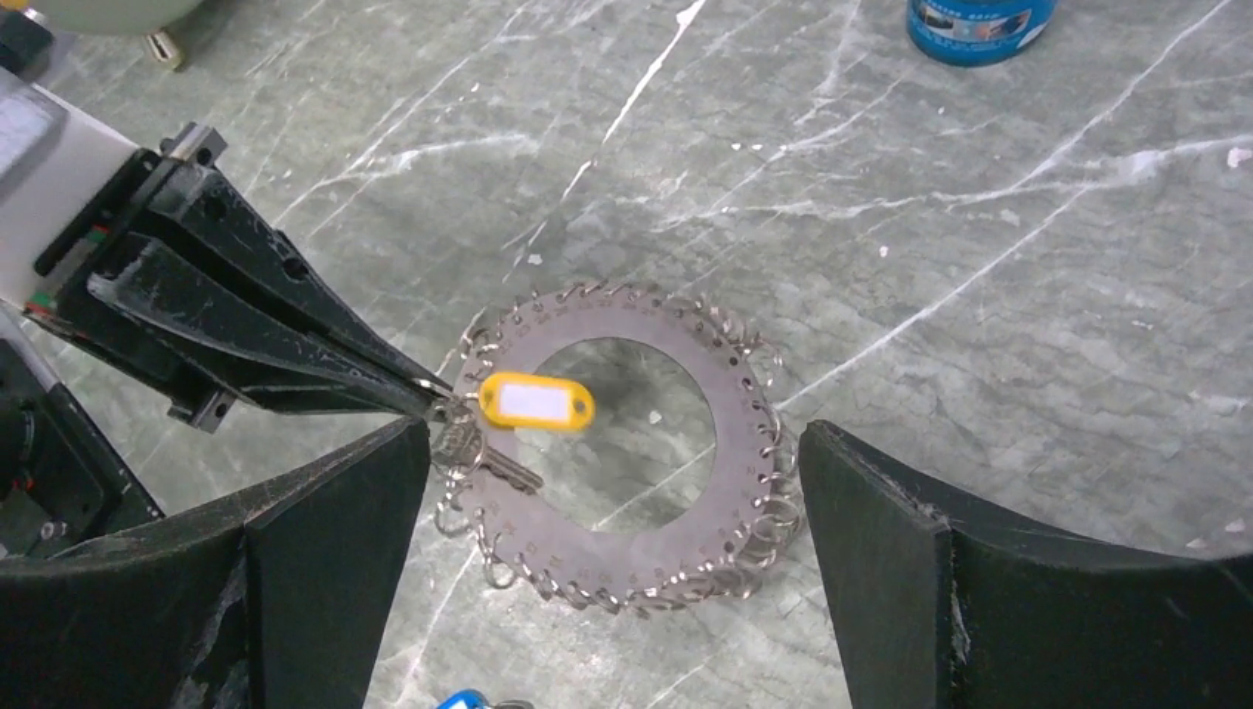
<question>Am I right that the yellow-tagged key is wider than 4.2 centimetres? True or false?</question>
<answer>False.</answer>
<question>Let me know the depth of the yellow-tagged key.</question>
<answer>26.0 centimetres.</answer>
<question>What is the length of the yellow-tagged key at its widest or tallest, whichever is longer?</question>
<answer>4.8 centimetres.</answer>
